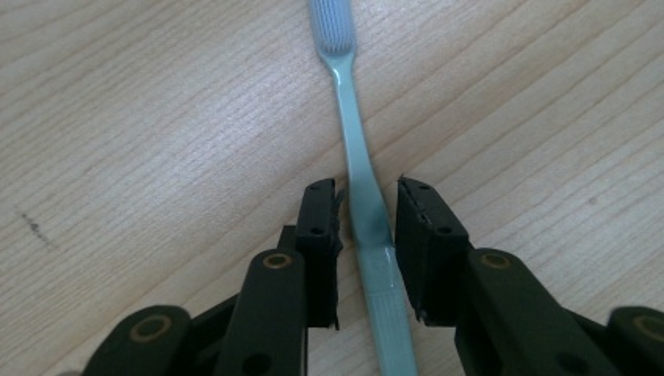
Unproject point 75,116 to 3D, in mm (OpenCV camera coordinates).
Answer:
(-84, -24, 111)

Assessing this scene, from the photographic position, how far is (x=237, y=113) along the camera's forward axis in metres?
0.111

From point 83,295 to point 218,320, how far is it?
0.088 m

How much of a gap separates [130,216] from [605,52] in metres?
0.165

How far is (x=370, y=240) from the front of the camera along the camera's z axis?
9.8cm

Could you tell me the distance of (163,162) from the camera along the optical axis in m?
0.114

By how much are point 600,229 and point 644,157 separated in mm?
27

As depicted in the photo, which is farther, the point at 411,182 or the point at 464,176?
the point at 464,176

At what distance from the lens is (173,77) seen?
0.109m

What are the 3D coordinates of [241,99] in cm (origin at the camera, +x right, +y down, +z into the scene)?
(-2.9, -2.9, 11.0)

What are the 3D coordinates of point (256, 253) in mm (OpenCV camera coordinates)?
(-27, 23, 119)

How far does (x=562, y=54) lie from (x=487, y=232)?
62 millimetres

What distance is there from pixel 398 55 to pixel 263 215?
0.225 feet

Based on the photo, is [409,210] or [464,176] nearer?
[409,210]

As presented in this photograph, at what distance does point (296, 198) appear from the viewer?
0.115 meters

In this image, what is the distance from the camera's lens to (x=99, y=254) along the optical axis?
119mm

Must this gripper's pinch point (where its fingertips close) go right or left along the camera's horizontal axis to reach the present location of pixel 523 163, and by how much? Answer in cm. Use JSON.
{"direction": "right", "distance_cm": 5.5}

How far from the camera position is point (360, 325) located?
12.3 cm

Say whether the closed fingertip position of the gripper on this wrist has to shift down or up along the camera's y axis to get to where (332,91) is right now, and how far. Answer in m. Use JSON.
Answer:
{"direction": "up", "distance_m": 0.039}

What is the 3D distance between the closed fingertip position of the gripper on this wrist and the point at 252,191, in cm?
3.7

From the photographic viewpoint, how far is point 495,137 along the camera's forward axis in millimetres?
112

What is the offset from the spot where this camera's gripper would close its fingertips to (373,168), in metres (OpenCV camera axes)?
(0.004, -0.014, 0.000)

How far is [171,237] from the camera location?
118mm

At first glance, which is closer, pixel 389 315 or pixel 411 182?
pixel 411 182

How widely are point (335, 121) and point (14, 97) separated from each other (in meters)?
0.105
